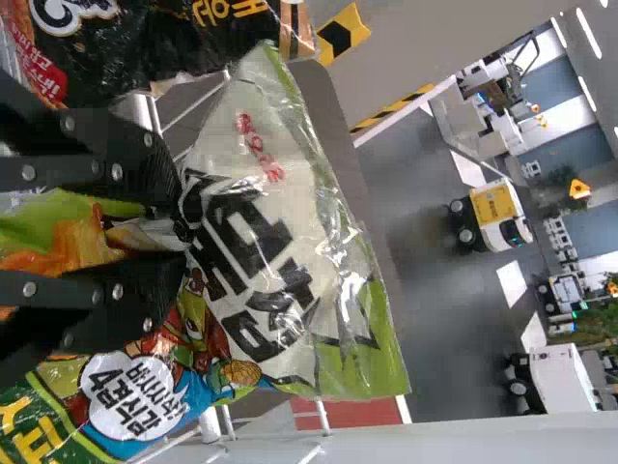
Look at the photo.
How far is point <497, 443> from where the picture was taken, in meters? 0.143 m or so.
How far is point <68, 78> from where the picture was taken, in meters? 0.218 m or so.
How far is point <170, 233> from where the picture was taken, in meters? 0.146 m or so.
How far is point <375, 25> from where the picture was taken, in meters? 1.398 m or so.
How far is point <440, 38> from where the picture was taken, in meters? 1.524 m or so.
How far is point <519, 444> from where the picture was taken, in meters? 0.139 m or so.
